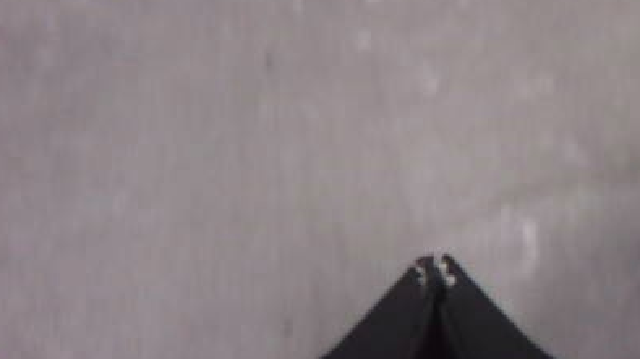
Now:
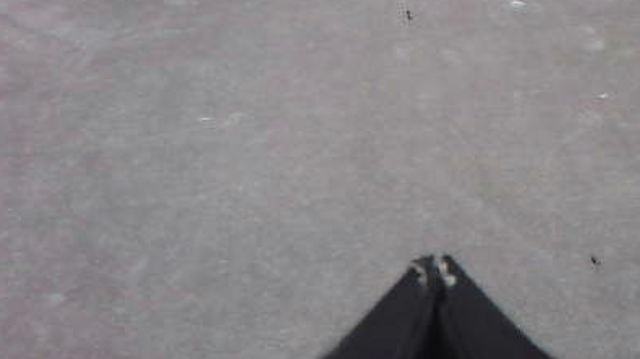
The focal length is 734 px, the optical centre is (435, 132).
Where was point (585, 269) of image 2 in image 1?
hidden
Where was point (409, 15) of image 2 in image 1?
[268, 61]
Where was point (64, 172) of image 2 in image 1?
out of view
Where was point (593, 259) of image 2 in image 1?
hidden
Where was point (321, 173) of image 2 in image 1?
[203, 251]
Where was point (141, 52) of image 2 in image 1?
[22, 127]
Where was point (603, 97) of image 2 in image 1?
[435, 146]
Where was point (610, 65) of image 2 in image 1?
[441, 109]
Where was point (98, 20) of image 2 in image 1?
out of view
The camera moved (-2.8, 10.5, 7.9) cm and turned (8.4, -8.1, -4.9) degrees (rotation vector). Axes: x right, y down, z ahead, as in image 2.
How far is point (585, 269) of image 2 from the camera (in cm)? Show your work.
Same point in image 1: hidden, so can't triangulate
Depth by eye ≈ 29.7 cm
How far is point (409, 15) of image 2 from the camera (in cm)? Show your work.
Same point in image 1: (268, 61)
Lens distortion: small
With the camera's turn undone = (268, 61) rotated by (-8.4, 8.1, 4.9) degrees = (377, 160)
Disparity in y = 160 − 15 = 145 px
Pixels from centre = 160 − 132 = 28 px
Depth = (focal length × move down − pixels from centre × move ahead) / disparity = (734 × 10.5 − 28 × 7.9) / 145 = (7707 − 221.2) / 145 = 7485.8 / 145 = 51.6 cm
